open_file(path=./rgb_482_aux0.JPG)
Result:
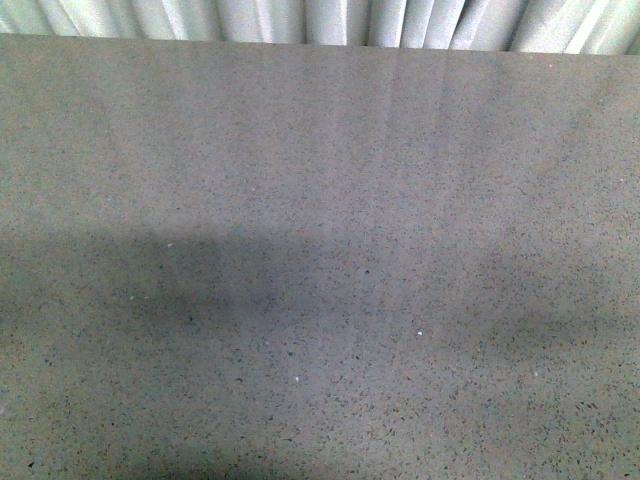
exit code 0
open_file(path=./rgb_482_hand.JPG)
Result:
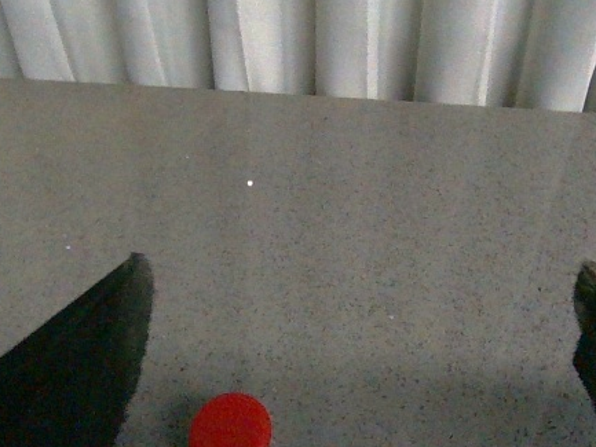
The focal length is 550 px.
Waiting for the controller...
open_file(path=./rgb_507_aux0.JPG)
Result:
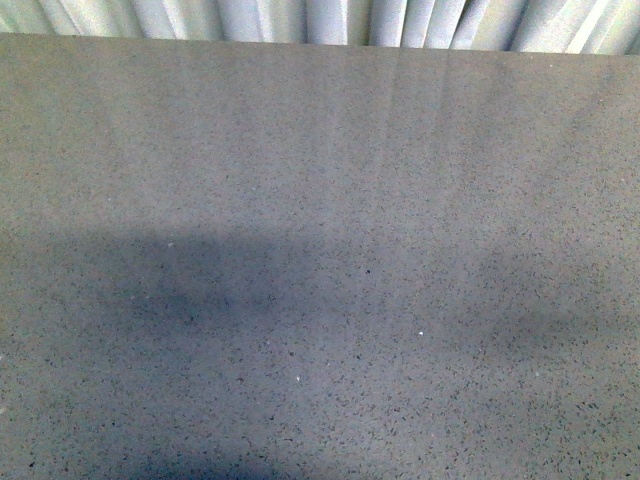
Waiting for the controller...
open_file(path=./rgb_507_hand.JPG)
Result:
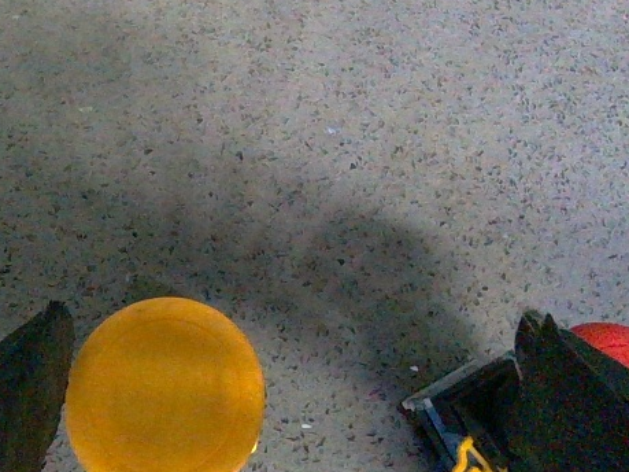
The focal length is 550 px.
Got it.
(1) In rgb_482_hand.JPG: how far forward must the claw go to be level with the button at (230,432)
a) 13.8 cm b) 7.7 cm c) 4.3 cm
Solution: b)
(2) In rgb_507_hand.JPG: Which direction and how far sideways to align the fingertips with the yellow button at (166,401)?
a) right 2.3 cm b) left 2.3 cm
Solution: b)
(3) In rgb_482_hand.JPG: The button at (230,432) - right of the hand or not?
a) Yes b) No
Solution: b)
